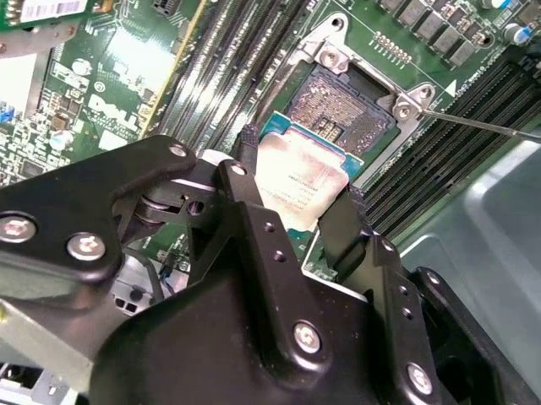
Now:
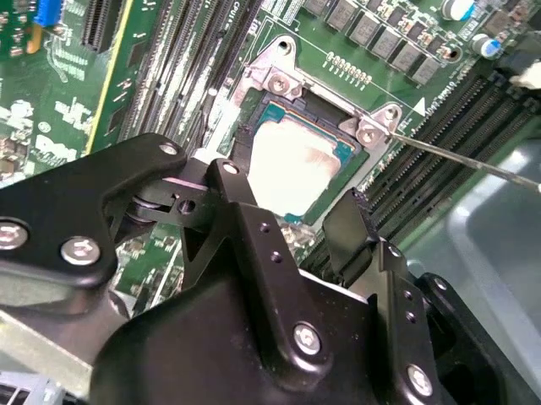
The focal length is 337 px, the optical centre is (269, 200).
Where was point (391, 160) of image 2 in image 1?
[420, 137]
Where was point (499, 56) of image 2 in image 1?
[527, 44]
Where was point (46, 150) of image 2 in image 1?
[98, 110]
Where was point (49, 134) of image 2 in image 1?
[103, 94]
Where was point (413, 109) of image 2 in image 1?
[445, 90]
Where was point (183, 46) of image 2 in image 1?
[245, 17]
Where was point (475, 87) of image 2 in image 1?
[503, 72]
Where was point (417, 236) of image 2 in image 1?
[434, 212]
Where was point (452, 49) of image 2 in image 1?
[486, 35]
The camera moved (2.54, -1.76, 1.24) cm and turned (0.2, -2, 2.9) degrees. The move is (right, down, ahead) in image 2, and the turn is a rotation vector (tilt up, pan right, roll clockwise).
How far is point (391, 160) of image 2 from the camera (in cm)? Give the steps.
Same point in image 1: (420, 137)
Lens distortion: small
Corrected for the turn = (420, 137) rotated by (-0.2, 2, -2.9) degrees = (431, 129)
Shift in x = 431 − 391 = 40 px
Pixels from centre = 431 − 269 = 162 px
Depth = (focal length × move right − pixels from centre × move ahead) / shift = (337 × 2.54 − 162 × 1.24) / 40 = (855.98 − 200.88) / 40 = 655.1 / 40 = 16.4 cm
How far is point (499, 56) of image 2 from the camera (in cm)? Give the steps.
Same point in image 1: (527, 44)
Lens distortion: small
Corrected for the turn = (527, 44) rotated by (-0.2, 2, -2.9) degrees = (537, 28)
Shift in x = 537 − 499 = 38 px
Pixels from centre = 537 − 269 = 268 px
Depth = (focal length × move right − pixels from centre × move ahead) / shift = (337 × 2.54 − 268 × 1.24) / 38 = (855.98 − 332.32) / 38 = 523.66 / 38 = 13.8 cm
